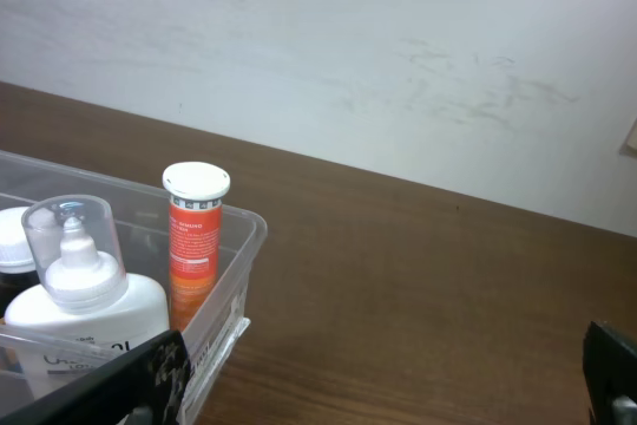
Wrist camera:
Does the ray from the fingers go within 5 centimeters of the white bottle located at x=94, y=305?
no
From where this photo was taken, how far away is the white bottle located at x=94, y=305?
16.5 centimeters
